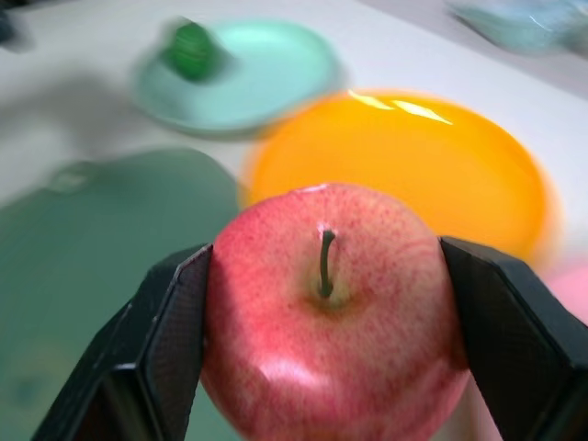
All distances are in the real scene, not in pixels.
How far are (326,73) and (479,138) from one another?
0.157 m

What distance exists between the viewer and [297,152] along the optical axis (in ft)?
0.957

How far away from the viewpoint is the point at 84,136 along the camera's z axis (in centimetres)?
33.0

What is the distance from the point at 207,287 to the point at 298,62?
0.349m

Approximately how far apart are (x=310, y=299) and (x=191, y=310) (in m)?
0.028

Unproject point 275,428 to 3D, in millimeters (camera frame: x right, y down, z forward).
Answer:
(-3, 42, 72)

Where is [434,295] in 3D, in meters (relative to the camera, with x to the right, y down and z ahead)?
(0.033, 0.018, 0.084)

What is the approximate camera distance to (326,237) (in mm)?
94

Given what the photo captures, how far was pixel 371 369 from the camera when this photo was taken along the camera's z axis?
2.89 inches

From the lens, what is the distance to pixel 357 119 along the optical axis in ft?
1.030

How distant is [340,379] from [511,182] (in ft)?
0.786

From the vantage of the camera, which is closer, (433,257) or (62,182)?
(433,257)

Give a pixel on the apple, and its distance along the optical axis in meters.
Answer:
(330, 276), 0.090 meters

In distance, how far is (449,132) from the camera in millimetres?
295

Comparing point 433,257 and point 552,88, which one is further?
point 552,88

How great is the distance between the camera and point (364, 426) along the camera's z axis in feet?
0.233

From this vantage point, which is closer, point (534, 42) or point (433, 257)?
point (433, 257)

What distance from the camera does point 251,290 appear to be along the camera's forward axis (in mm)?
86
